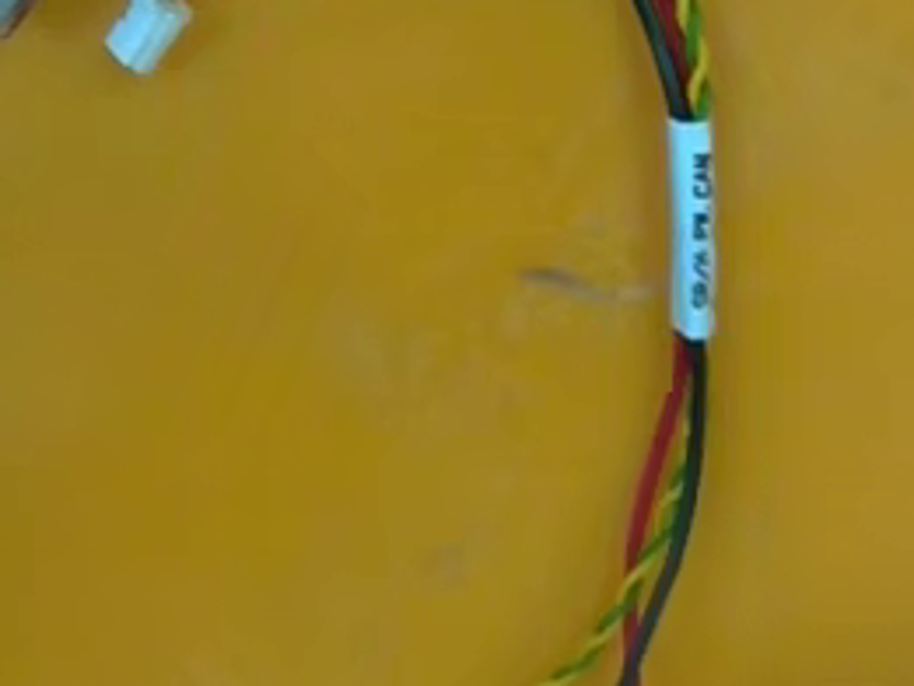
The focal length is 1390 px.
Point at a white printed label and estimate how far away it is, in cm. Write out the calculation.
Pixel: (691, 148)
Endpoints: (691, 123), (696, 337)
Size in the image = √((696 − 691)² + (337 − 123)²) = 214 px
True size ≈ 2.4 cm
Depth = focal length × true size / size in the image = 1390 × 2.4 / 214 = 15.6 cm
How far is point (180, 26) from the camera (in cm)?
14.7
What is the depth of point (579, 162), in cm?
15.4
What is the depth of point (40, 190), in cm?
15.5
